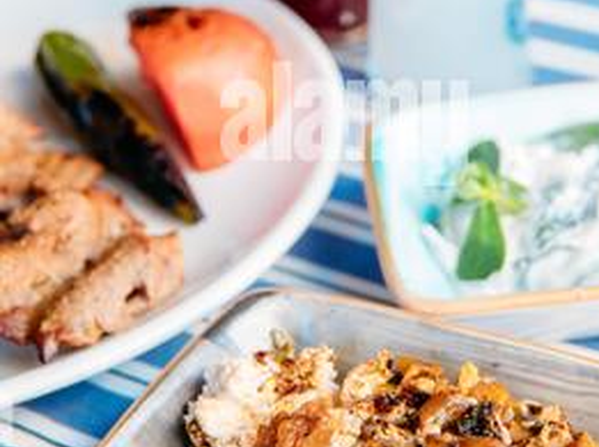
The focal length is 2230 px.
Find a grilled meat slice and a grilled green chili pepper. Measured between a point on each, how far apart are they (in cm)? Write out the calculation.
Grilled meat slice: pixel (113, 292), depth ≈ 66.3 cm
Grilled green chili pepper: pixel (113, 122), depth ≈ 74.9 cm
Gap across the image ≈ 5.2 cm
Depth gap = 74.9 - 66.3 = 8.6 cm
Total distance = sqrt(gap across the image^2 + depth gap^2) = sqrt(5.2^2 + 8.6^2) = 10.0 cm
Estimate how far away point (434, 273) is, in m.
0.667
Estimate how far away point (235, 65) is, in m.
0.755
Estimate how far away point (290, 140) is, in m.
0.748
